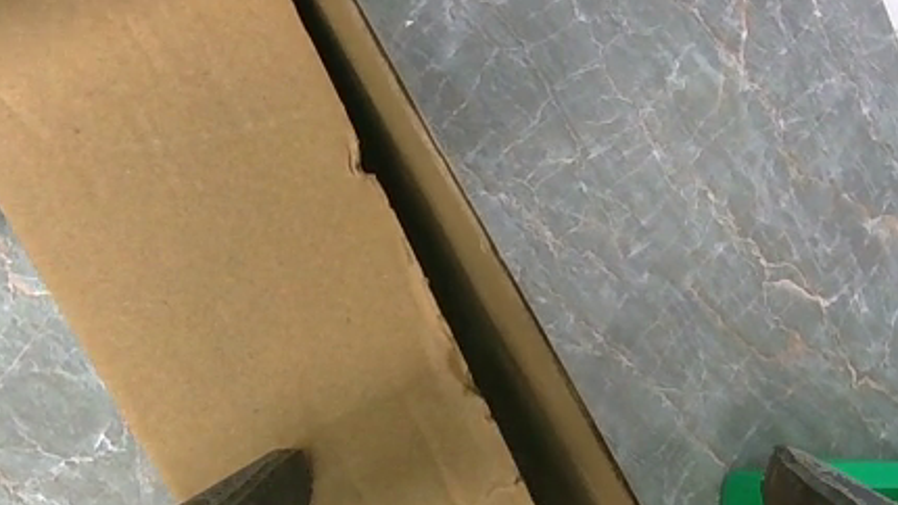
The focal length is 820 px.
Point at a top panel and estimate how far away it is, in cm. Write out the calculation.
Position in the image: (237, 266)
Edge pixels: (140, 443), (432, 300)
Size in the image = sqrt((432 - 140)**2 + (443 - 300)**2) = 325 px
Physical size ~ 5.9 cm
Depth = focal length * physical size / size in the image = 820 * 5.9 / 325 = 14.9 cm
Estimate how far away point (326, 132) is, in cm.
14.1
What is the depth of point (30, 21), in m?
0.13
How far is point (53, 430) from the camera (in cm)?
29.5
